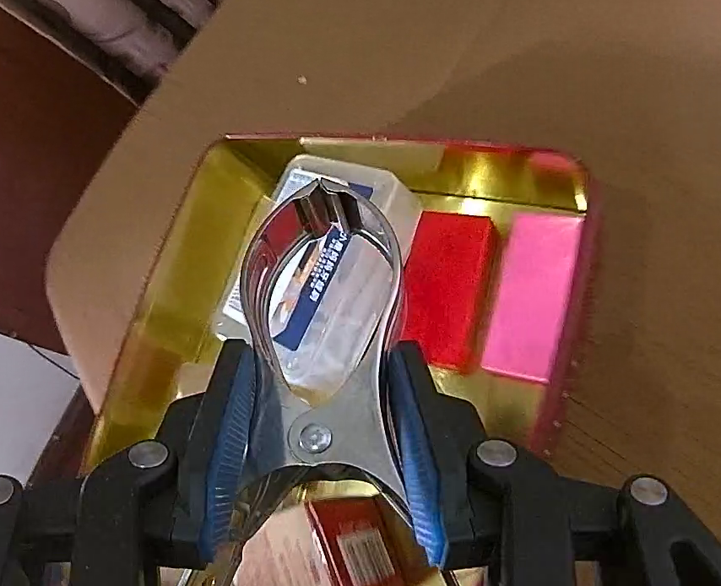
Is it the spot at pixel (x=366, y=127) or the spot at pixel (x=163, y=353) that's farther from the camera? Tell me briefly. The spot at pixel (x=366, y=127) sits farther back.
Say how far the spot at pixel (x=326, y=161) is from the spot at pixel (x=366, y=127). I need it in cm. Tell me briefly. Close to 6.4cm.
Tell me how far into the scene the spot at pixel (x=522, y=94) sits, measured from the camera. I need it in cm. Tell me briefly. That's 22.2cm.
